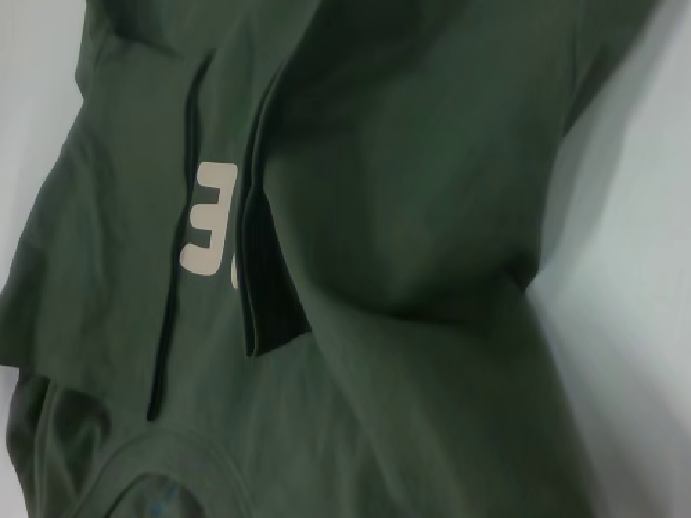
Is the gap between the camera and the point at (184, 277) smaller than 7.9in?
No
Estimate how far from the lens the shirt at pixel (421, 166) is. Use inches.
10.5
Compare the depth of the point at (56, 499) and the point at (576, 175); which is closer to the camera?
point at (576, 175)
